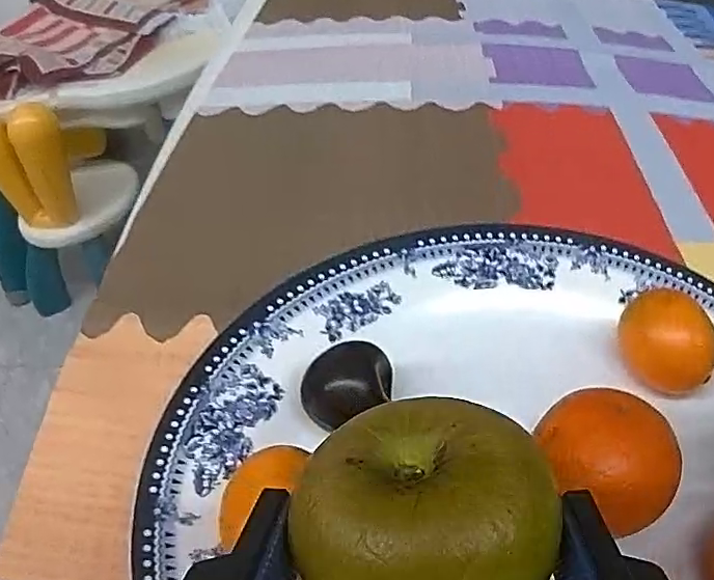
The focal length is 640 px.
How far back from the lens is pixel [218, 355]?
19.4cm
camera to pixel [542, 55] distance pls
39.4cm
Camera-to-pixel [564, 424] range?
14.6cm
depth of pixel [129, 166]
122.2cm
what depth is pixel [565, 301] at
21.3cm
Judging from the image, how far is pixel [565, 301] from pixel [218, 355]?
11.8cm
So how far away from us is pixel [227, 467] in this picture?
16.9cm
